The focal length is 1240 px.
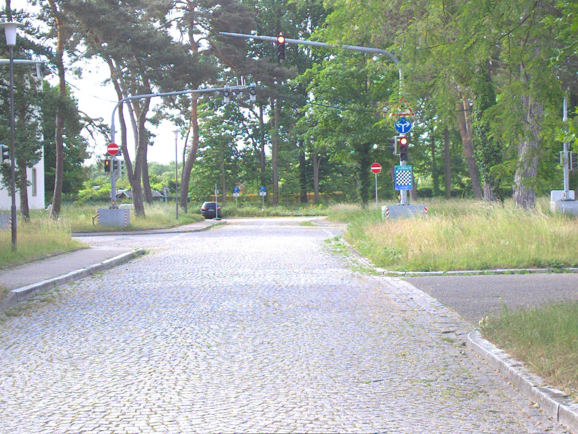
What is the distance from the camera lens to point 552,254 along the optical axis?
2468 cm

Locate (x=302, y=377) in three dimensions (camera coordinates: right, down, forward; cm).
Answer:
(11, 134, 1039)

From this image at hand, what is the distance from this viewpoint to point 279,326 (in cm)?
1451

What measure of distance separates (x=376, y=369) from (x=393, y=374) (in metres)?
0.26

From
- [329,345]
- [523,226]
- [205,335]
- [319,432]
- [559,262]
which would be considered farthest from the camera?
[523,226]

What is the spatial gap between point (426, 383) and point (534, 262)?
14.3 metres

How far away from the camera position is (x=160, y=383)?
33.2 ft

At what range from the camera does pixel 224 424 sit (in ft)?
27.2

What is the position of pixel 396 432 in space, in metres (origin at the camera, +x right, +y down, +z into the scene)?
(0.70, 1.40, 8.08)

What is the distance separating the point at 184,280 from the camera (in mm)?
22523

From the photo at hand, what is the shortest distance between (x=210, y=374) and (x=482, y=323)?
550cm

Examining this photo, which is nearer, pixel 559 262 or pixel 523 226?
pixel 559 262

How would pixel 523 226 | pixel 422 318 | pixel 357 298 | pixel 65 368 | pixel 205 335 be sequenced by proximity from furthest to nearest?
1. pixel 523 226
2. pixel 357 298
3. pixel 422 318
4. pixel 205 335
5. pixel 65 368

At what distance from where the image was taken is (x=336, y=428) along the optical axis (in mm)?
8270

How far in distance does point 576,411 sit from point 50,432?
357cm

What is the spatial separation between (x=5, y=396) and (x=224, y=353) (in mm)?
2687

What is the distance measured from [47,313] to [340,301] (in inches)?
164

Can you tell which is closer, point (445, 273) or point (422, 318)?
point (422, 318)

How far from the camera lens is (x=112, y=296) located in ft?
63.8

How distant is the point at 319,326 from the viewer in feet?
47.8

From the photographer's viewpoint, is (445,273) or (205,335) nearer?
(205,335)

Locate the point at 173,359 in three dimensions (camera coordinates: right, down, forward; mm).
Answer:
(-1086, 1325, 11597)

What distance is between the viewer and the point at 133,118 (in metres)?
67.5
